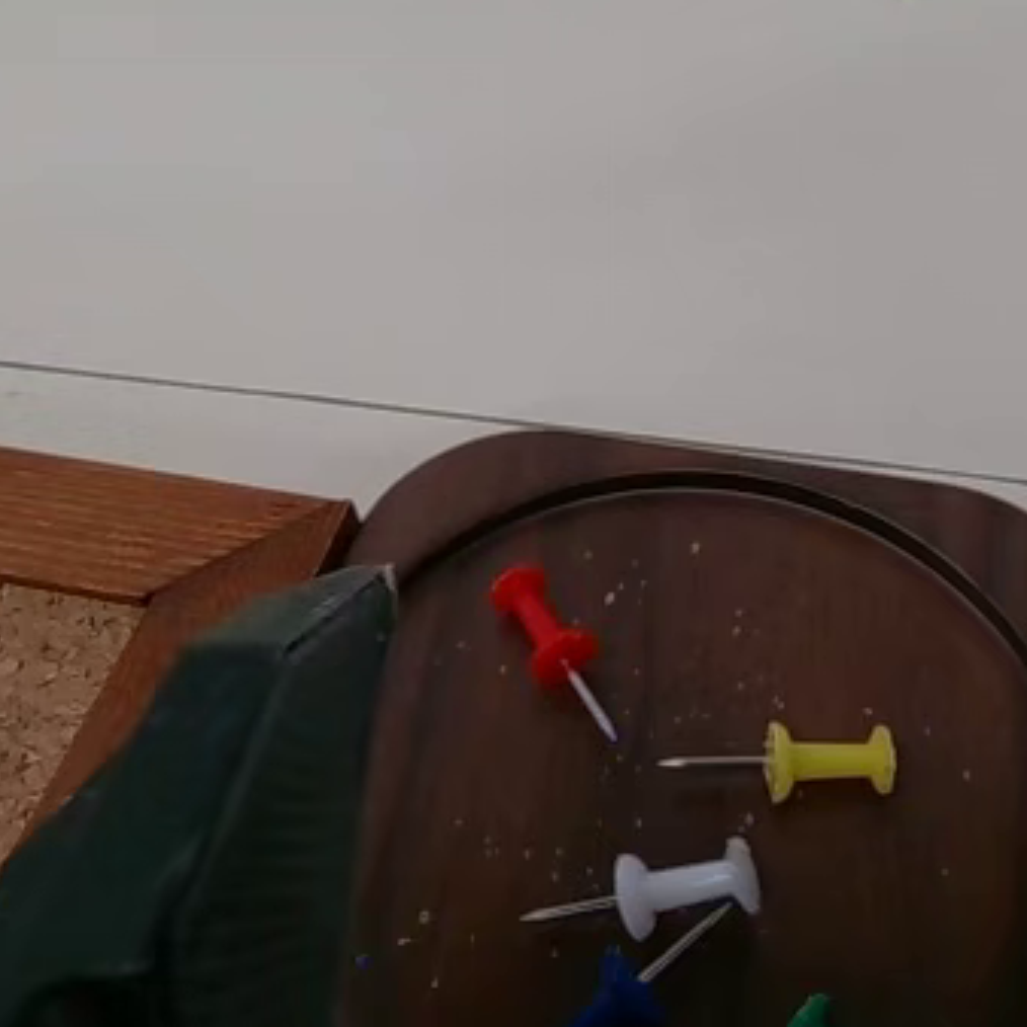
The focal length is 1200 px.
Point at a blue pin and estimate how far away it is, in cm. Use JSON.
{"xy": [624, 1010], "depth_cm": 12.0}
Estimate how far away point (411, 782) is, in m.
0.136
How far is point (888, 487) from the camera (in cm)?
15.6
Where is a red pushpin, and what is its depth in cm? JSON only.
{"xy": [563, 651], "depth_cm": 14.4}
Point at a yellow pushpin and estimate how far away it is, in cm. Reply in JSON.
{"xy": [794, 761], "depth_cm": 13.6}
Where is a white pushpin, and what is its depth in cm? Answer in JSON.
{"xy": [645, 894], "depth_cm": 12.8}
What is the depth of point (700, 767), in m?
0.137
